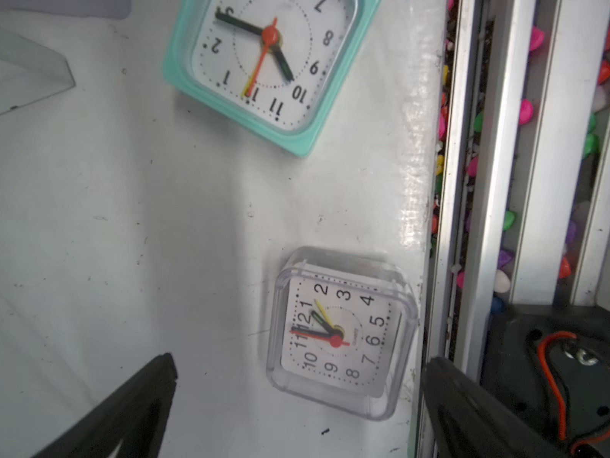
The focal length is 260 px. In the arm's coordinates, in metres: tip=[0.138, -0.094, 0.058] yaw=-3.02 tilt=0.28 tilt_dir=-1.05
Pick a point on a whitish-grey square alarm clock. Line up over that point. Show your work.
Whitish-grey square alarm clock: pixel (341, 335)
Where the gripper would land: (310, 322)
Error right in the image ≈ 0.015 m
Error up in the image ≈ -0.005 m
Image right, in the arm's axes = (cos(yaw), sin(yaw)) = (cos(-3.02), sin(-3.02)) = (-0.993, -0.121)
Image up, in the arm's axes = (-sin(yaw), cos(yaw)) = (0.121, -0.993)
Move = error right * image right + error up * image up = 0.015 * (-0.993, -0.121) + (-0.005) * (0.121, -0.993) = (-0.015, 0.003) m
Goal = tip + move = (0.138, -0.094) + (-0.015, 0.003) = (0.123, -0.091) m
Length of the move = sqrt((-0.015)^2 + 0.003^2) = 0.015 m
Lined up to begin with (within 0.02 m)? 0.015 < 0.02, so yes
